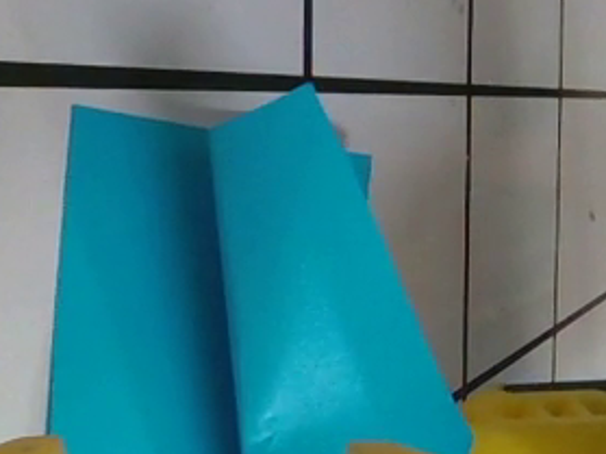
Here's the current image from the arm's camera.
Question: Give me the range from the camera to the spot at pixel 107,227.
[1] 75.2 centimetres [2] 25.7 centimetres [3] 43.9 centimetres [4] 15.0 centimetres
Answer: [4] 15.0 centimetres

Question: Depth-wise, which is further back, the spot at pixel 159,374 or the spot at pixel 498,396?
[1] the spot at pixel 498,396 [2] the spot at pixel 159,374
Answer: [1] the spot at pixel 498,396

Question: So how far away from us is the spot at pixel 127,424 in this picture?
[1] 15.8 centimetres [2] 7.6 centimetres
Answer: [1] 15.8 centimetres

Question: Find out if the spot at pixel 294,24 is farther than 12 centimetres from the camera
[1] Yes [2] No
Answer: [1] Yes

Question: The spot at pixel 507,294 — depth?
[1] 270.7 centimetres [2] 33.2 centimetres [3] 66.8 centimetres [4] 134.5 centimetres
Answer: [2] 33.2 centimetres

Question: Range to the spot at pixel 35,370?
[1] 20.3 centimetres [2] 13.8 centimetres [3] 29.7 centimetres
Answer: [2] 13.8 centimetres

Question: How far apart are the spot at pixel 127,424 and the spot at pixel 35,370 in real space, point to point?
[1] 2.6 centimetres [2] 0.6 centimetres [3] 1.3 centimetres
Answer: [1] 2.6 centimetres

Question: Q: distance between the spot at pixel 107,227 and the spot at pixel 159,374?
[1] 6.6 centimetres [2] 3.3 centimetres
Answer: [2] 3.3 centimetres

